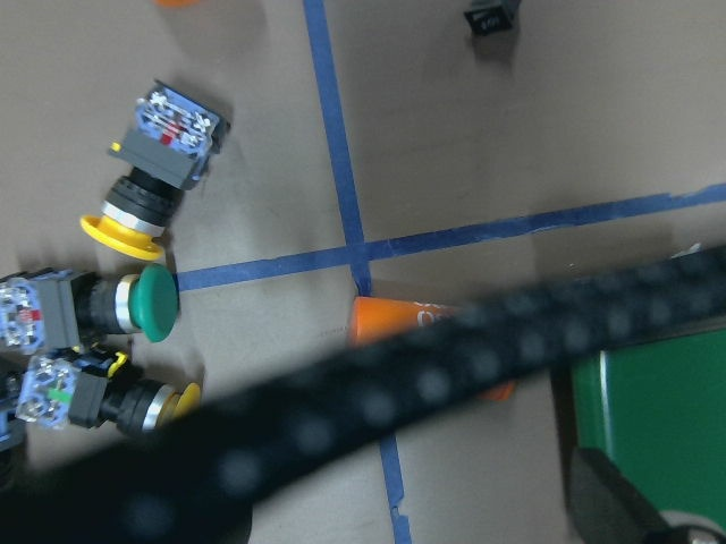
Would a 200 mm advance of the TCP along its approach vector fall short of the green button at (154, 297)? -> No
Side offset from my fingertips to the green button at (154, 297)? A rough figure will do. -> Left by 114 mm
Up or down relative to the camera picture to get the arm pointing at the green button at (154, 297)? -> Up
